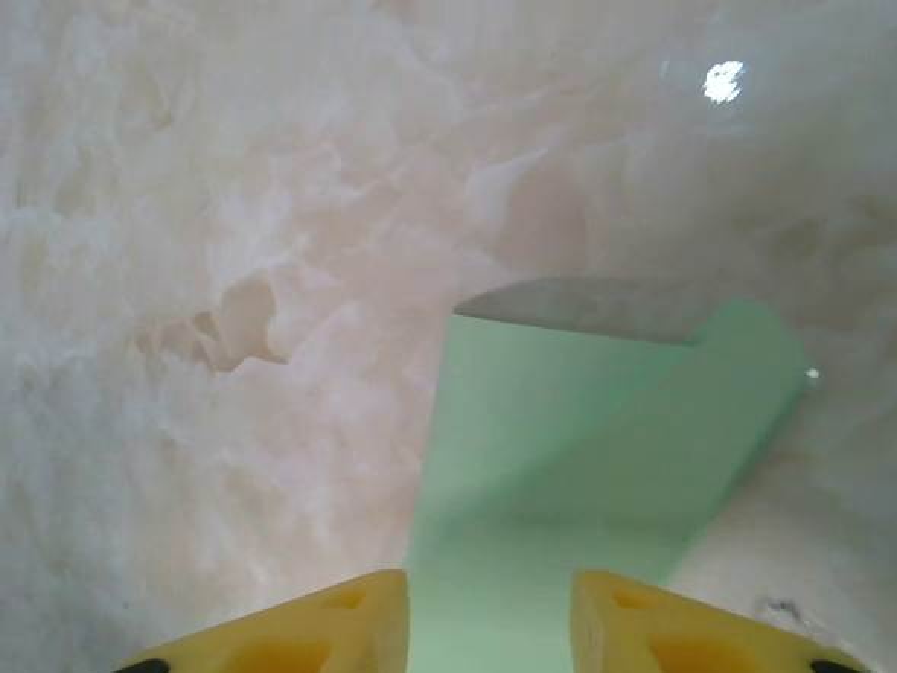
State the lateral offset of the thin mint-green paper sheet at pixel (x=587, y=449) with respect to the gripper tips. That's 21 millimetres right.
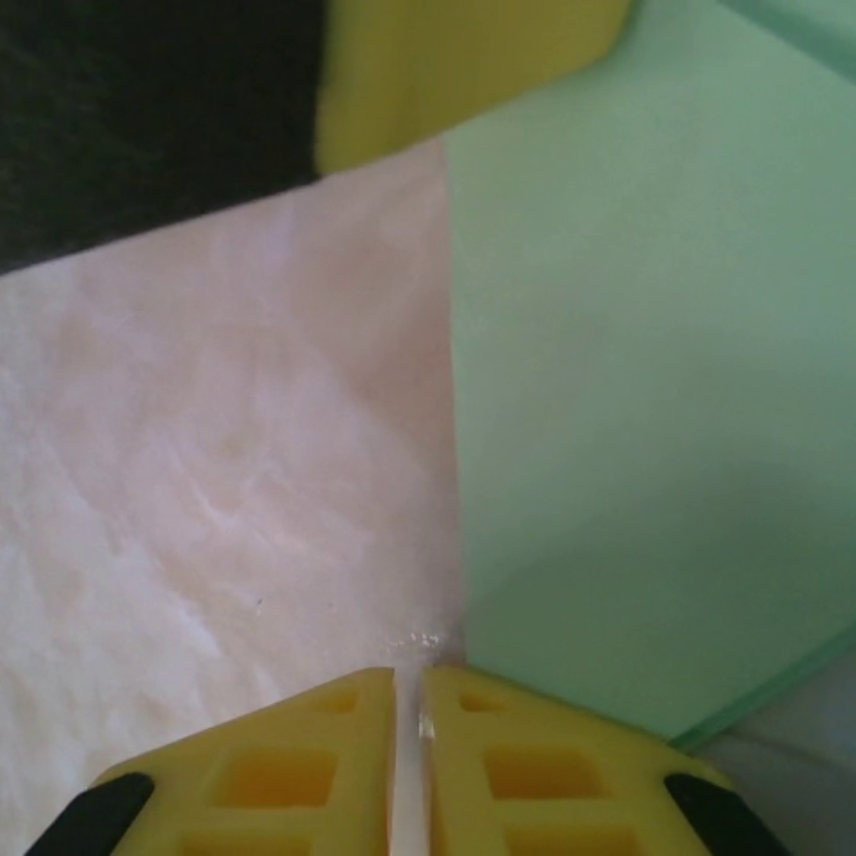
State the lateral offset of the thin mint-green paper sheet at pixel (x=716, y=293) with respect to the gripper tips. That's 31 millimetres right.
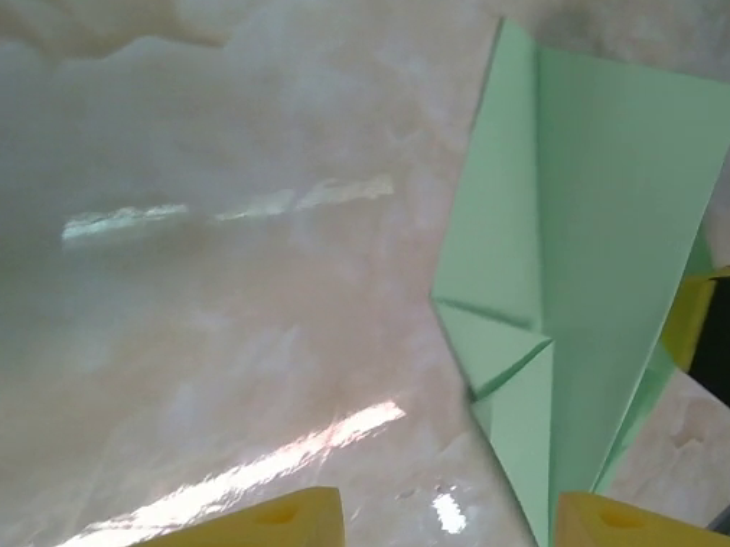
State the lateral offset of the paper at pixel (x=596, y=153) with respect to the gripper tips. That's 51 millimetres right.
